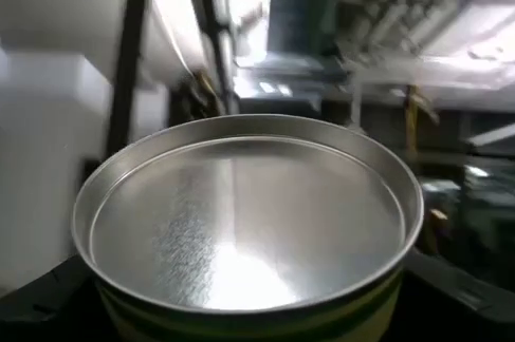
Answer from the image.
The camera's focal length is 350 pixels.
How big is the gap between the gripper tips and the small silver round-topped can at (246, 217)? 22 mm.
